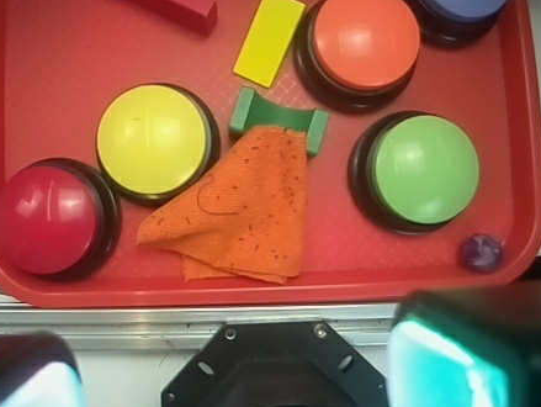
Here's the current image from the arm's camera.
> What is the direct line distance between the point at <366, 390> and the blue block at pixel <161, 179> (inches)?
This photo doesn't show any blue block.
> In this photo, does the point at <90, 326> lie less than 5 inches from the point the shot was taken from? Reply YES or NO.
NO.
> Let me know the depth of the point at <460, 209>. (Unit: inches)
10.5 inches.
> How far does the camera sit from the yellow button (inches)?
10.0 inches.
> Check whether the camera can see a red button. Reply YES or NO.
YES.
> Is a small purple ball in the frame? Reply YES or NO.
YES.
